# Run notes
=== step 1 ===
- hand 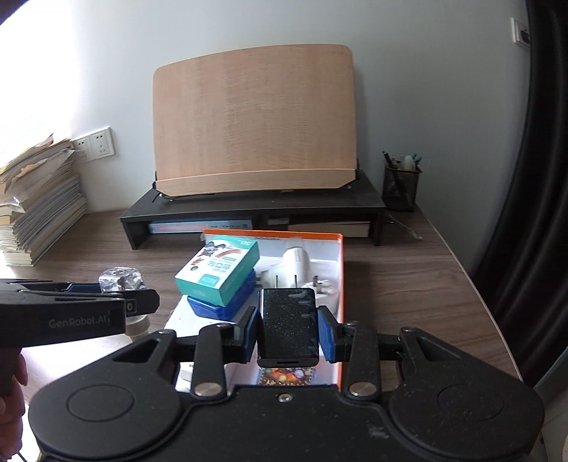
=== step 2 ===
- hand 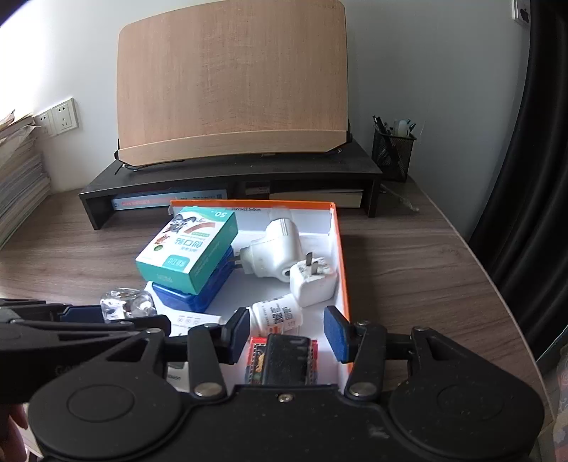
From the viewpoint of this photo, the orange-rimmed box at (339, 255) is 0.26 meters away.
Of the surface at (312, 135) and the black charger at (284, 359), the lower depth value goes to the black charger at (284, 359).
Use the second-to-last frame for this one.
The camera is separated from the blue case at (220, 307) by 0.31 meters.
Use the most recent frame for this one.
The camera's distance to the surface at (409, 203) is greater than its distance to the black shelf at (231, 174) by 0.07 meters.
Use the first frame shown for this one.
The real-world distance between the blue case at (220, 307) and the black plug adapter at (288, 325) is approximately 0.20 meters.
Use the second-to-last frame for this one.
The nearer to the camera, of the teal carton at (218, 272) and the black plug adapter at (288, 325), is the black plug adapter.
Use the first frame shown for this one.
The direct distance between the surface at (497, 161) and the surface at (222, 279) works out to 0.76 meters.
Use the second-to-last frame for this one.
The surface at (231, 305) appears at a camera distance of 0.32 meters.
